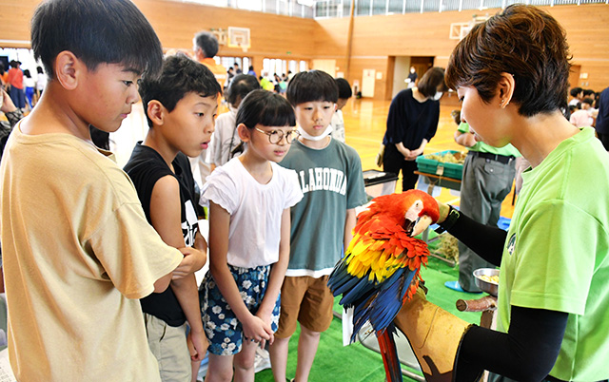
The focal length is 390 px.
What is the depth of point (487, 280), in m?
1.402
